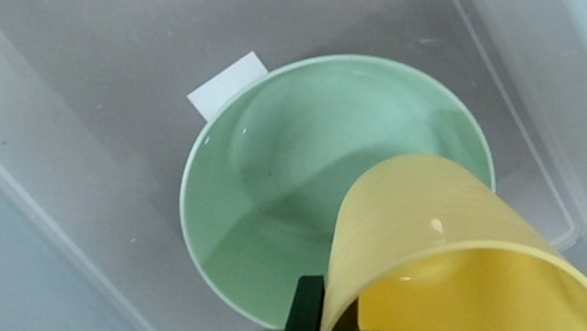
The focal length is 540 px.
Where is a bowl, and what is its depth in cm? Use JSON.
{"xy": [314, 167], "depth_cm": 24.4}
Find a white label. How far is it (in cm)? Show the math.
Position in the image: (227, 90)
Endpoints: (196, 110), (260, 62)
Size in pixels = √((260 − 196)² + (110 − 62)²) = 80 px
Physical size ≈ 3.5 cm
Depth = focal length × physical size ÷ size in pixels = 540 × 3.5 ÷ 80 = 23.6 cm
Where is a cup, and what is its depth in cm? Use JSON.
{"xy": [470, 279], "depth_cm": 21.9}
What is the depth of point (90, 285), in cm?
25.6
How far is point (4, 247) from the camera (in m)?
0.240
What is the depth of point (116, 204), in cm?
24.4
